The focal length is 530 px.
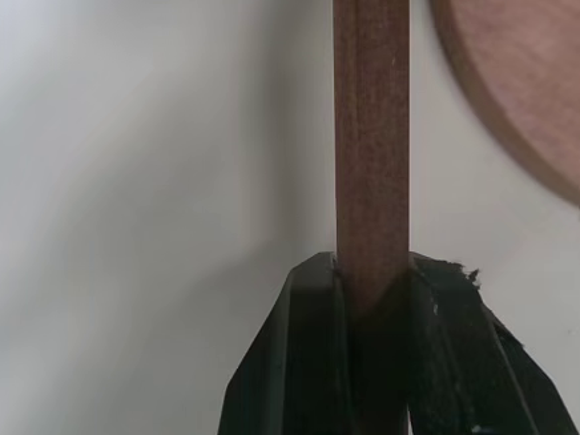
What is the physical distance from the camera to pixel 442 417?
6.5cm

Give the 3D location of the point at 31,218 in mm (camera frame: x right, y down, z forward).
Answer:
(-60, 0, 126)

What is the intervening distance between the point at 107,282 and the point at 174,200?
0.082 ft

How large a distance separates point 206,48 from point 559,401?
0.349ft

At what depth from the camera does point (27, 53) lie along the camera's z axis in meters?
0.13

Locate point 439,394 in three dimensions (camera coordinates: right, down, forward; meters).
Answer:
(0.019, 0.023, 0.066)

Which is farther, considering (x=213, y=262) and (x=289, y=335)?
(x=213, y=262)

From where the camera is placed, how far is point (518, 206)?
13.1cm

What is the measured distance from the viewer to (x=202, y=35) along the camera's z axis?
0.421ft

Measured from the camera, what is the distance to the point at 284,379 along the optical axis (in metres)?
0.06

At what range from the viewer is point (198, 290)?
0.414 feet

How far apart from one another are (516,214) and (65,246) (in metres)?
0.11

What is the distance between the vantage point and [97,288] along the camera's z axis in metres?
0.12

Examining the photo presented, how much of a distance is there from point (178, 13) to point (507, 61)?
80 millimetres

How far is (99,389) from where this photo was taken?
123 mm

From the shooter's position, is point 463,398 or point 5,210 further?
point 5,210

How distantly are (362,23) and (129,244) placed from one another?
7.7 cm

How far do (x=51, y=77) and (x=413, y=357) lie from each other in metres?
0.10

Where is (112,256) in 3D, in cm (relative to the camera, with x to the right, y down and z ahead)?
(-4.2, 0.9, 12.6)

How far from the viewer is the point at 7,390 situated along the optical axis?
0.12 metres

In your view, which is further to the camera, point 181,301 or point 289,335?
point 181,301
